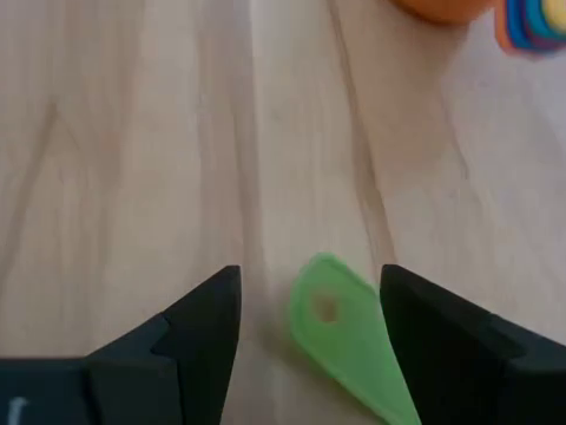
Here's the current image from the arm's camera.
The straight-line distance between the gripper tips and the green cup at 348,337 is 0.02 m.
